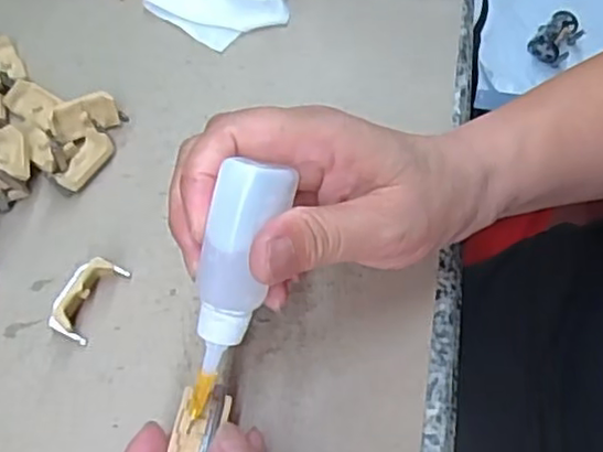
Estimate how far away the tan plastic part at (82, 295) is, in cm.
29.8
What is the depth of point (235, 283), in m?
0.225
